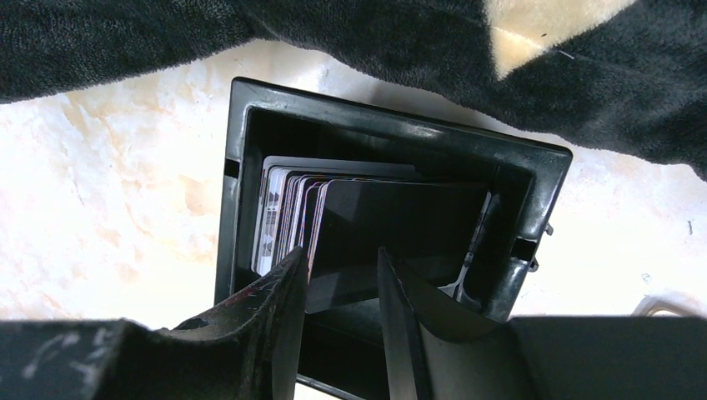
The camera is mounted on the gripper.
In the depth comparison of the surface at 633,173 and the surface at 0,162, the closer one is the surface at 633,173.
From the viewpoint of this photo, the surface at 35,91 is 5.5 inches away.
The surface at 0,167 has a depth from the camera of 11.7 inches.
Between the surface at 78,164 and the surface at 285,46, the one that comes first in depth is the surface at 285,46.
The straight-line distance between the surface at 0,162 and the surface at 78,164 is 3.4 inches.
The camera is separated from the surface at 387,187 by 5.8 inches.
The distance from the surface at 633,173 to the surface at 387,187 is 4.9 inches.
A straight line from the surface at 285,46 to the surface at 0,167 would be 10.9 inches long.
